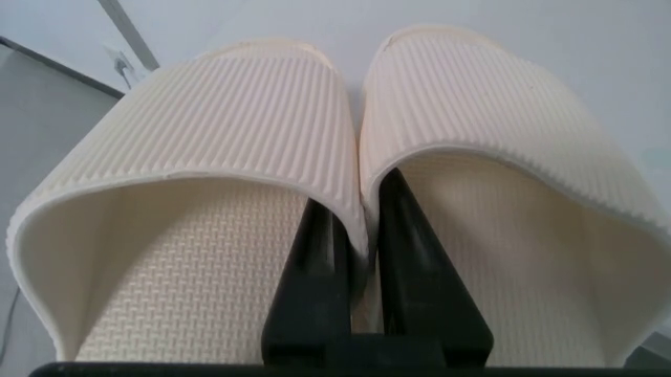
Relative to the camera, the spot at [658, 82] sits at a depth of 0.259 meters.
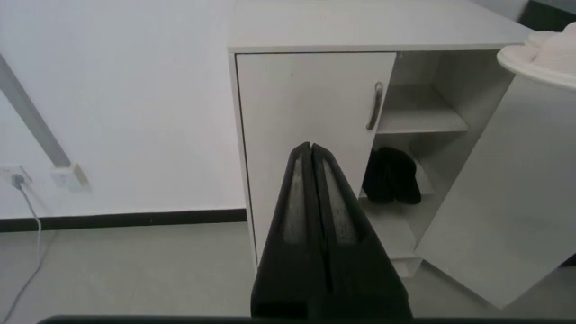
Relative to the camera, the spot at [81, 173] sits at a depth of 1.008 meters.
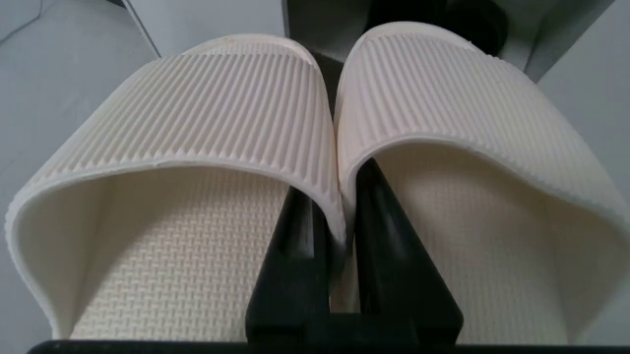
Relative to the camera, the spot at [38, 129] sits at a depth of 0.907 meters.
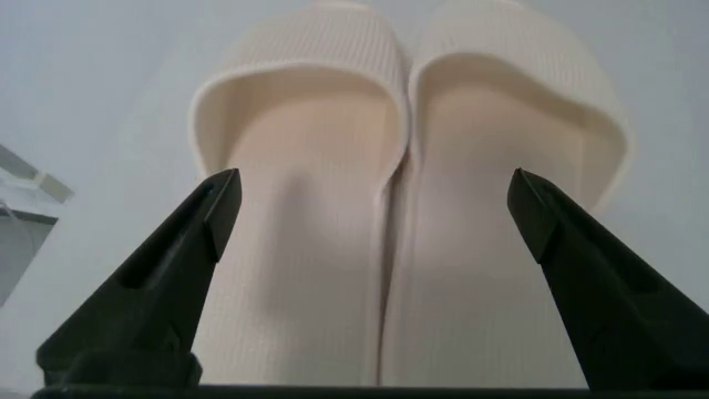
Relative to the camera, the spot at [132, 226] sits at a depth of 0.189 meters.
